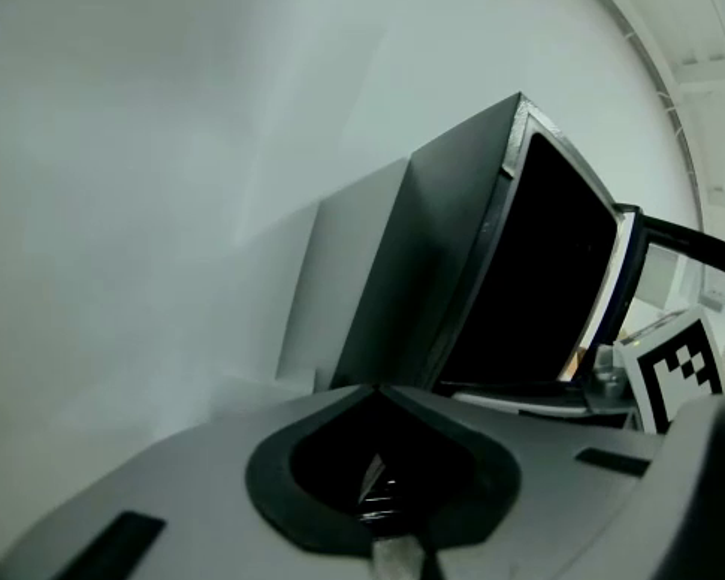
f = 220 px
depth at the spot at [389, 127] ... 47.5cm
depth at the spot at [395, 181] ... 52.4cm
depth at the spot at [386, 145] ... 49.0cm
